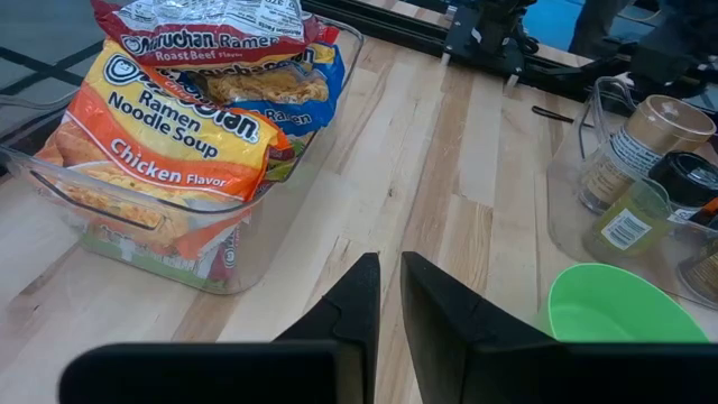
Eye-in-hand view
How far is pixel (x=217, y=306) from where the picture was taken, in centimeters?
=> The depth is 25.4 cm.
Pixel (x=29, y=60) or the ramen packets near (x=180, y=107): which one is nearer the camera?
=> Going with the ramen packets near (x=180, y=107).
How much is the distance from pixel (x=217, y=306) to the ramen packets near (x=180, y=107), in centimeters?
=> Best guess: 13.6 cm.
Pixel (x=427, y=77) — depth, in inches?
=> 20.7 in.
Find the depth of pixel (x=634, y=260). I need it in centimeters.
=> Roughly 32.7 cm from the viewpoint.
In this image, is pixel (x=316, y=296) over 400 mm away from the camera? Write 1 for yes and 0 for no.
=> 0
